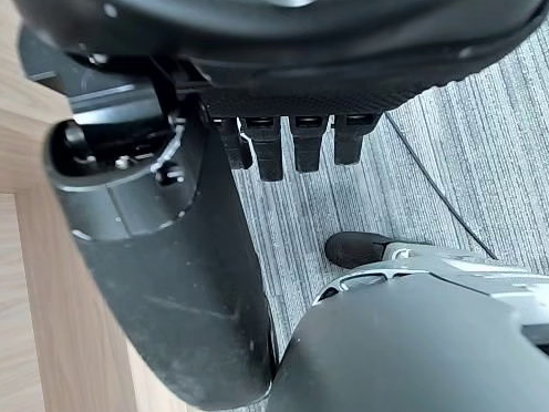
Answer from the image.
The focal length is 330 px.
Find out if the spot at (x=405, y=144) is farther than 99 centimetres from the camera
Nope
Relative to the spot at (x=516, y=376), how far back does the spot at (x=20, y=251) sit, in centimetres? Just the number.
47.9
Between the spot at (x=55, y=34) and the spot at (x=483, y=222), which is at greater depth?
spot at (x=483, y=222)
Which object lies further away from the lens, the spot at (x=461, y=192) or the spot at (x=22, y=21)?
spot at (x=461, y=192)
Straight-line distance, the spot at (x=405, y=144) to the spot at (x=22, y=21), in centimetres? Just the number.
59.4
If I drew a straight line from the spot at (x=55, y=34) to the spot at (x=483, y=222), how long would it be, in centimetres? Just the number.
62.5
